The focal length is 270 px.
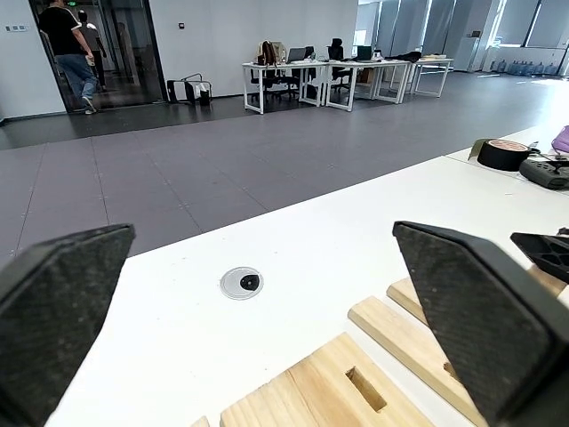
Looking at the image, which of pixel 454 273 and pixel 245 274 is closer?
pixel 454 273

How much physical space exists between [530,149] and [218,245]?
0.869 metres

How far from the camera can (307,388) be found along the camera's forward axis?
0.780 feet

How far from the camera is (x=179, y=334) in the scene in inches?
12.41

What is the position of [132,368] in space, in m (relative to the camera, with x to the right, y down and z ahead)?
(-0.157, 0.148, 0.280)

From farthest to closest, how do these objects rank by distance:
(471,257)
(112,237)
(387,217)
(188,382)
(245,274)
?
(387,217) → (245,274) → (188,382) → (112,237) → (471,257)

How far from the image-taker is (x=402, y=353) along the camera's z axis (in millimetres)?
276

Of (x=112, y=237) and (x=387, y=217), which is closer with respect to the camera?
(x=112, y=237)

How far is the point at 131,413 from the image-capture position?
244 millimetres

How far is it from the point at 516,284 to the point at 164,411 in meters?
0.293

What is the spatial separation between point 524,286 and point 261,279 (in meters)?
0.358

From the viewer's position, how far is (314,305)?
0.352 meters

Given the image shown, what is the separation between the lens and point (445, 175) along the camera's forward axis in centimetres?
74.5

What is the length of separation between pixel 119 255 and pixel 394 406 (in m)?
0.246

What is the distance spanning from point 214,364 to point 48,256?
0.266 metres

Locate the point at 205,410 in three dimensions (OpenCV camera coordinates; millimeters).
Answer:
(-72, 168, 246)

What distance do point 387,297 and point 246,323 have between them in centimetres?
19.0

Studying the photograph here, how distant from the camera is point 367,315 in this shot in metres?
0.316

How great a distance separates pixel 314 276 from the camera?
15.75 inches

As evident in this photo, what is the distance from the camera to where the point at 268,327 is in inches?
12.69

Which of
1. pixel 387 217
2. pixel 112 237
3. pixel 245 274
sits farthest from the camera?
pixel 387 217

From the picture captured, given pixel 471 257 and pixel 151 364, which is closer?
pixel 471 257

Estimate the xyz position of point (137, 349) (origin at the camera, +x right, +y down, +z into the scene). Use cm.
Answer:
(-16.3, 13.6, 29.9)
